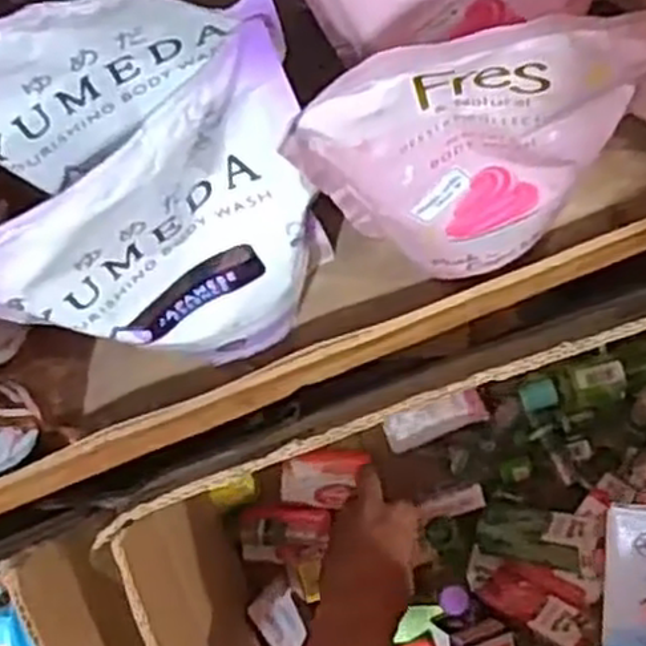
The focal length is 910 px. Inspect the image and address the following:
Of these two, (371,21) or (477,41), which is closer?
(477,41)

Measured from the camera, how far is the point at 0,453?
40.5 centimetres

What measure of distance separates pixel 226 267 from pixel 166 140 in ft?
0.267

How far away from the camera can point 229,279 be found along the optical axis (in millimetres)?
356

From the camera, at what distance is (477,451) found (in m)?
0.741

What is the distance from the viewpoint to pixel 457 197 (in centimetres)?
35.0

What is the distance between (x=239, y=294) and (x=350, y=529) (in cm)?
31.5

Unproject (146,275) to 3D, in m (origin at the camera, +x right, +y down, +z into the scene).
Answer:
(-0.064, -0.017, 0.331)

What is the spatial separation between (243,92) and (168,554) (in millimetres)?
376

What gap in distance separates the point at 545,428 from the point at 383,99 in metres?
0.484

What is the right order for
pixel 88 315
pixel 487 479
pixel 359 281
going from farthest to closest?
pixel 487 479, pixel 359 281, pixel 88 315

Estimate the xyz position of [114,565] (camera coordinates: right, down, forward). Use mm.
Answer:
(-109, 127, 472)

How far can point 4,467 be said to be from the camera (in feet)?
1.380

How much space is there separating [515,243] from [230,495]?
0.397 m

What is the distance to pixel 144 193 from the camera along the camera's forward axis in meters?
0.287

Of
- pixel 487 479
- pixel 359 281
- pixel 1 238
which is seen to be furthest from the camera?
pixel 487 479

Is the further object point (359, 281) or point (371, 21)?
point (359, 281)

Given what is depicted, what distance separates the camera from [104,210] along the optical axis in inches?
10.97

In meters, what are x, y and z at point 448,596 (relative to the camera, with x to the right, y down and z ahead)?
(0.092, 0.199, 0.659)

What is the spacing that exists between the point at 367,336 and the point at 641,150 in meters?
0.161

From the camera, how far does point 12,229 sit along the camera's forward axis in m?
0.263

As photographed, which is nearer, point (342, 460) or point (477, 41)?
point (477, 41)

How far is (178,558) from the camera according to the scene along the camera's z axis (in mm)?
609
